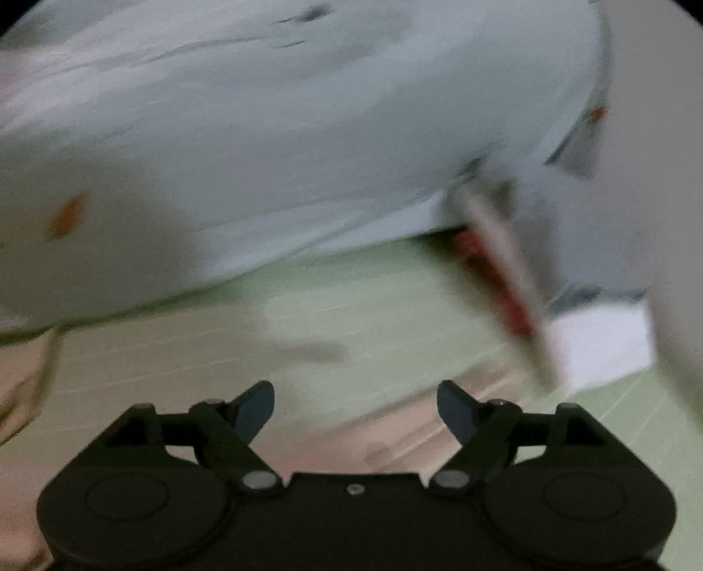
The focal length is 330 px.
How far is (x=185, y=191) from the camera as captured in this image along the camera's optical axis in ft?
0.848

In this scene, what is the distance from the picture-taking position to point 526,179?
1.047 feet

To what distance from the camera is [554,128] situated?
15.53 inches

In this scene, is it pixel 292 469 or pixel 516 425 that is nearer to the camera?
pixel 516 425

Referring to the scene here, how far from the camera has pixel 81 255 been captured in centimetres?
24.0

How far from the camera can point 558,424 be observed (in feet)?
0.244

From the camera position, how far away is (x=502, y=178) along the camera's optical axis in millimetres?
363

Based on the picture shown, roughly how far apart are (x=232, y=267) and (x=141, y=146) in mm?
189

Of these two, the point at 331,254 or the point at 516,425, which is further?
the point at 331,254

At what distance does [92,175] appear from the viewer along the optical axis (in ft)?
0.630

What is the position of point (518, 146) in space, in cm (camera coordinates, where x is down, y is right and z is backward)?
(-23.1, 23.7, -40.5)

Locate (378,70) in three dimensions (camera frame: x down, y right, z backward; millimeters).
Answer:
(-209, 19, -241)

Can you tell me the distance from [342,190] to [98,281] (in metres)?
0.297

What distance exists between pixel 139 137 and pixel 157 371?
0.715 feet

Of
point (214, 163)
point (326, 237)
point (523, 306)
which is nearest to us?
point (214, 163)

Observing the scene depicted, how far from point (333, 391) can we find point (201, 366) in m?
0.132

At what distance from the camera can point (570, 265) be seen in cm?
26.7

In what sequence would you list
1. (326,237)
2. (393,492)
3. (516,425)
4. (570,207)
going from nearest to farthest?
(393,492)
(516,425)
(570,207)
(326,237)

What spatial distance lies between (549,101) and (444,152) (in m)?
0.183

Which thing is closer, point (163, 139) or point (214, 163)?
point (163, 139)

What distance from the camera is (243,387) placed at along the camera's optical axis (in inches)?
10.91

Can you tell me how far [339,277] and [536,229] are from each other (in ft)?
0.807

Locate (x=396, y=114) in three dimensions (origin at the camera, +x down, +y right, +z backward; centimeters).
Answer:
(-19.2, 3.9, -29.5)
